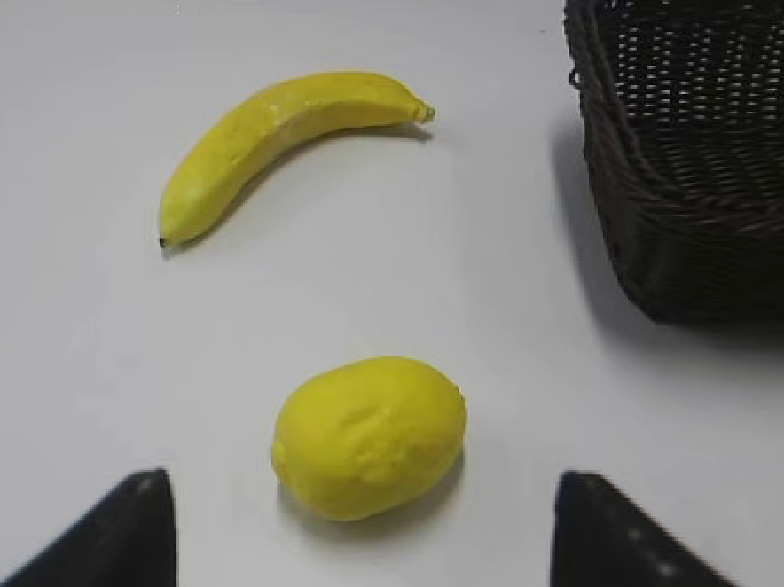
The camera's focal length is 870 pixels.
**Question:** Not the length, the width: how wide is the rounded yellow fruit? (Unit: centimetres) Return JSON.
**Answer:** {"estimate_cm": 8.2}

**Question:** Can you measure the banana at pixel (281, 142) to the rounded yellow fruit at pixel (366, 435)? (Unit: centimetres) Return JSON.
**Answer:** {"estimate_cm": 22.1}

**Question:** Please report the distance between the lens and the banana. (Unit: centimetres) Return JSON.
**Answer:** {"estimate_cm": 49.7}

**Question:** Work out how far the rounded yellow fruit is from the camera's viewpoint. (Unit: centimetres) Return JSON.
**Answer:** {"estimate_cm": 33.5}

